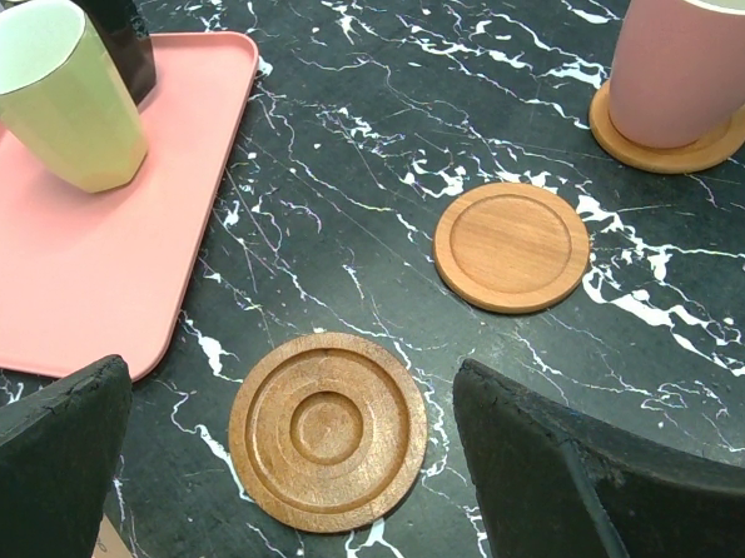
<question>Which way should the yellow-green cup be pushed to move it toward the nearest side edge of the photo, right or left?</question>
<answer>left</answer>
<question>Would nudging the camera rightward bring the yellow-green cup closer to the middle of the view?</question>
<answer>no</answer>
